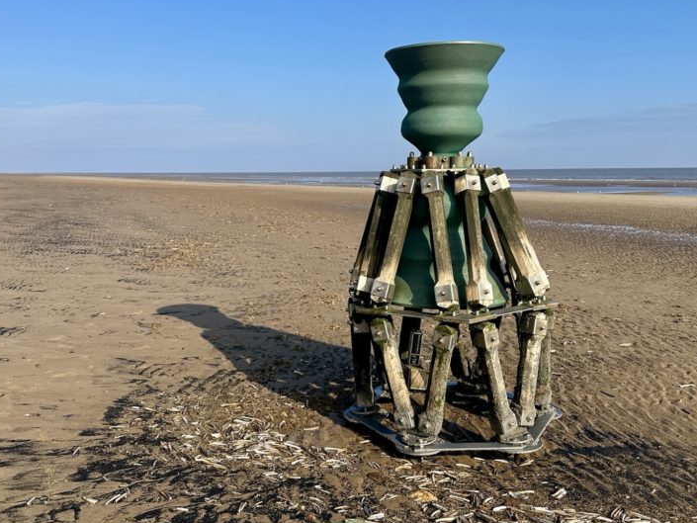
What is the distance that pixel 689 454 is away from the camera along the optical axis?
5.53m

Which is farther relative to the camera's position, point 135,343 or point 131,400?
point 135,343

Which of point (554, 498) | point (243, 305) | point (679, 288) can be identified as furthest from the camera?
point (679, 288)

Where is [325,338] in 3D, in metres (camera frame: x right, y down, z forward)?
(-0.33, 1.08, 8.68)

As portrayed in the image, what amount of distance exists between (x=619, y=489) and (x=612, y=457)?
2.04ft

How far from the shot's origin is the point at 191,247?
16.1 meters

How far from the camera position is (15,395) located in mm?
6079

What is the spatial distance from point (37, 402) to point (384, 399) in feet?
11.4

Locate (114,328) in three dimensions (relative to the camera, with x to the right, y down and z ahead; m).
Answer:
(-3.41, 0.98, 8.68)

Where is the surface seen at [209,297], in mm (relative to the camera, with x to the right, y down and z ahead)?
(-2512, 636, 10867)

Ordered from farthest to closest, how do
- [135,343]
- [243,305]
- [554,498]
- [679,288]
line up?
1. [679,288]
2. [243,305]
3. [135,343]
4. [554,498]

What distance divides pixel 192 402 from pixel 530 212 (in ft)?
89.6

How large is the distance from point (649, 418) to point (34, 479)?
18.2ft

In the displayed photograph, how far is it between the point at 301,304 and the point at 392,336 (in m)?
5.58

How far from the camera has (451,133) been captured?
197 inches

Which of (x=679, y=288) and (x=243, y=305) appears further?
(x=679, y=288)

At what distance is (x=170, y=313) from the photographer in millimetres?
9572

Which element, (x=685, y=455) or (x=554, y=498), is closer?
(x=554, y=498)

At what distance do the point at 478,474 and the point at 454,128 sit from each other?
8.90 feet

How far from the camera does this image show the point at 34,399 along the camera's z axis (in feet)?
19.8

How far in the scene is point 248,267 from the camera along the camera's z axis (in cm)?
1382

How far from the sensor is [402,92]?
16.8 ft

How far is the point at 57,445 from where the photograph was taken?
16.7 ft
